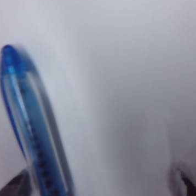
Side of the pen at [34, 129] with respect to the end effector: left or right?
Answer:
left
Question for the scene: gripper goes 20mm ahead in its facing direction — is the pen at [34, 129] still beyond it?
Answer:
No
